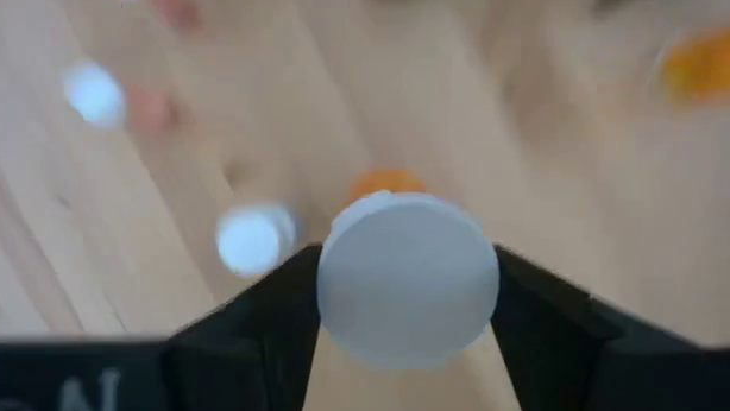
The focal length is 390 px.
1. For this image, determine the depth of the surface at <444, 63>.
0.255 metres.
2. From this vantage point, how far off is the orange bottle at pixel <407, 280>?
0.089 metres.
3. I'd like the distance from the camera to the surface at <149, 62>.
0.261 metres.
